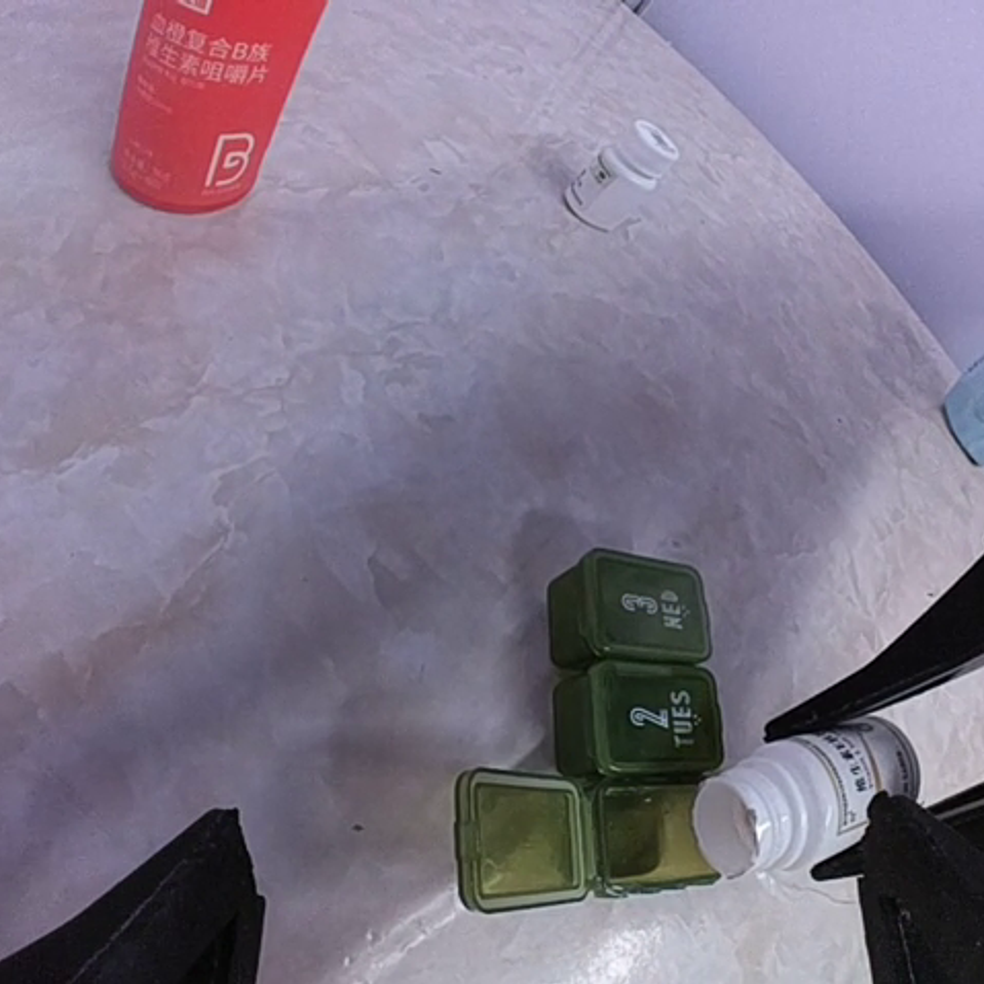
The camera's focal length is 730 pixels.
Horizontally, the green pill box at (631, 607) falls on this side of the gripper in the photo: right
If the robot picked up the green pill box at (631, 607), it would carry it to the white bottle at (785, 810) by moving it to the right in the frame.
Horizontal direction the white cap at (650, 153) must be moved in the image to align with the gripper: left.
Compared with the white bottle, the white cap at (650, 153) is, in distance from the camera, farther.
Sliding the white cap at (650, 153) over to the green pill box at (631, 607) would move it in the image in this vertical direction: down.
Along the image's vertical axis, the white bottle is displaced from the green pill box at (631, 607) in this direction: down.
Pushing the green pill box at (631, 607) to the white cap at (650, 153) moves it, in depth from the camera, farther
